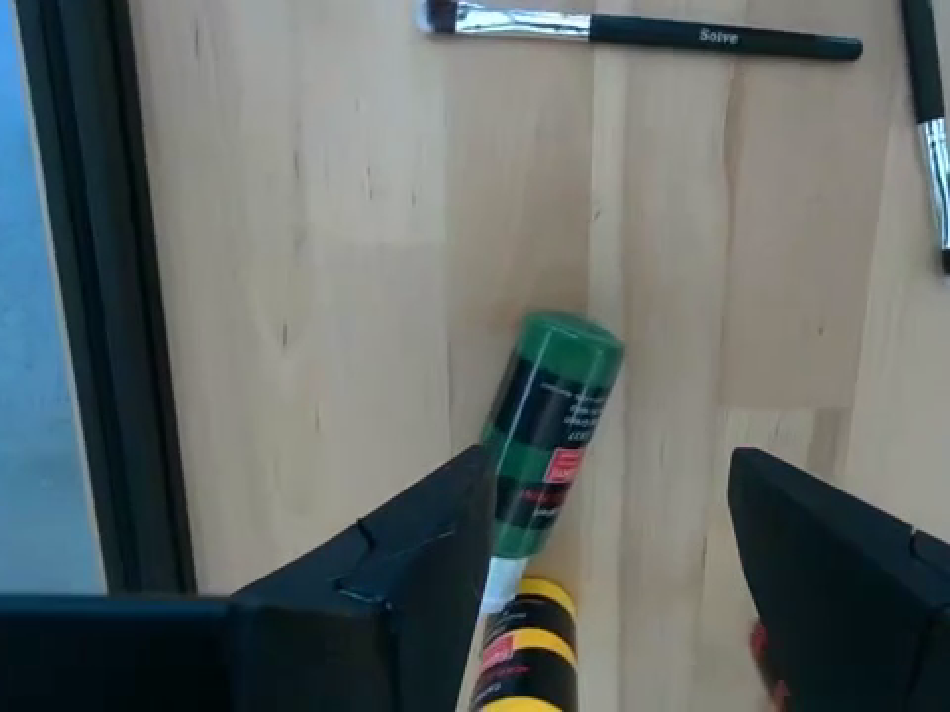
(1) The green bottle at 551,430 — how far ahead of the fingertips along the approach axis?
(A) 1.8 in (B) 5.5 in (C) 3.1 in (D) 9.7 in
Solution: (C)
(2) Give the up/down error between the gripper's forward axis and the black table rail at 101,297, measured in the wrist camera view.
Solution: 0.2 in up
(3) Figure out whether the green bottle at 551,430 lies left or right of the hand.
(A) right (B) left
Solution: (B)
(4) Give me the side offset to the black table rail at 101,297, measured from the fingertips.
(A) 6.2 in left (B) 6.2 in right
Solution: (A)
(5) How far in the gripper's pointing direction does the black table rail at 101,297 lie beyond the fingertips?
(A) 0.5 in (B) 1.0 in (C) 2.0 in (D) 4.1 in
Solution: (D)
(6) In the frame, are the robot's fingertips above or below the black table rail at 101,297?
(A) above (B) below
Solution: (B)
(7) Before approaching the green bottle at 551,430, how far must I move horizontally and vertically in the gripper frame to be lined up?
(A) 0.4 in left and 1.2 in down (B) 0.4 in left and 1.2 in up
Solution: (A)
